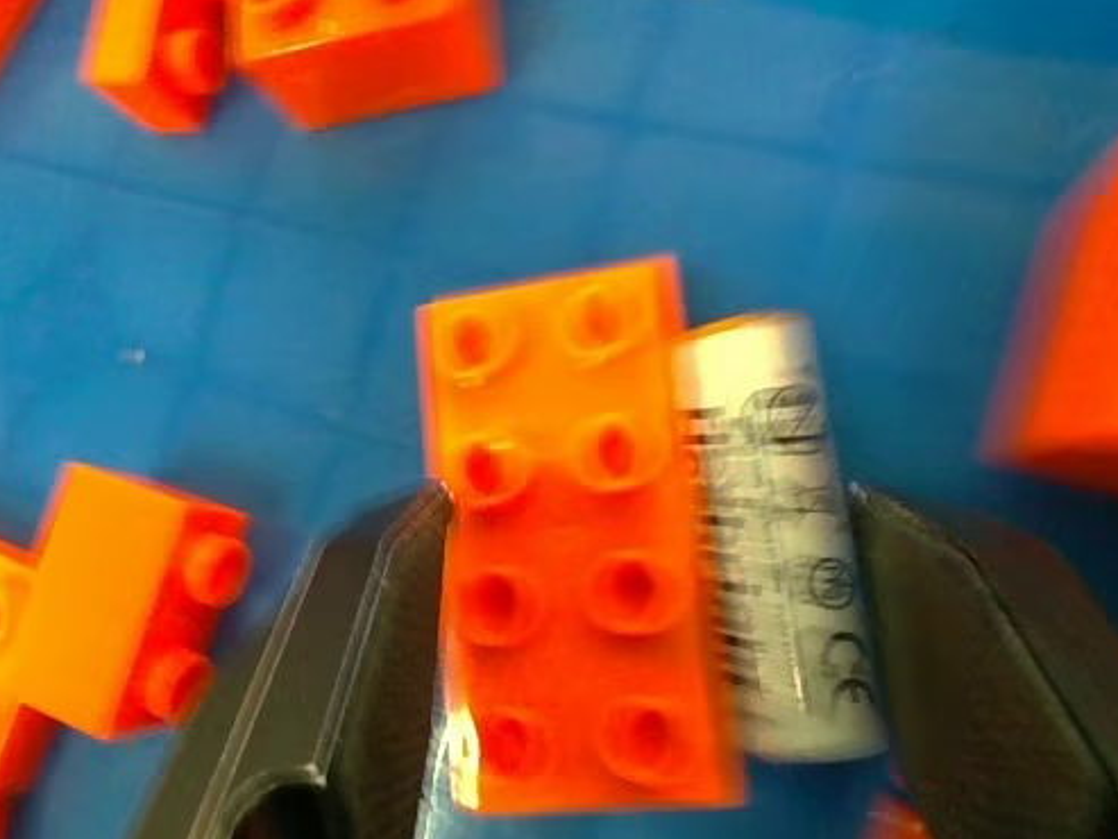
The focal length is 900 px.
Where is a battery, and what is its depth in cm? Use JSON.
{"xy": [749, 386], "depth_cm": 10.3}
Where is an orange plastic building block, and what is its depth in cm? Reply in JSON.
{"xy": [583, 674], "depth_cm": 10.3}
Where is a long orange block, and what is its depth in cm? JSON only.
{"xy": [155, 57], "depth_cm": 13.4}
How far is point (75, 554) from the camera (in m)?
0.12
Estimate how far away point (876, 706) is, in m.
0.10
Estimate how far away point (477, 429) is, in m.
0.11
